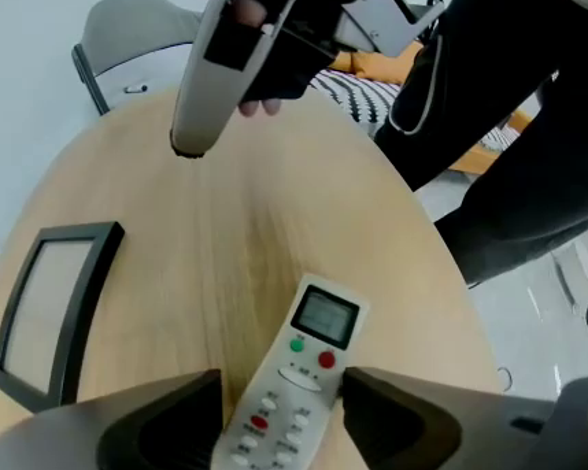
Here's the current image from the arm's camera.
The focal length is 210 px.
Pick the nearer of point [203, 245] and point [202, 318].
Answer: point [202, 318]
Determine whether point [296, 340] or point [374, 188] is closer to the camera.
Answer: point [296, 340]
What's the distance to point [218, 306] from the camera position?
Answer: 11.6cm
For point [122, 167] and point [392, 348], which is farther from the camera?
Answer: point [122, 167]
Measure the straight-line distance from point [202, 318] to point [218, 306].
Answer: 1.3cm
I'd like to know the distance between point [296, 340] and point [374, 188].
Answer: 15.7cm
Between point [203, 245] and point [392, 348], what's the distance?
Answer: 14.3cm
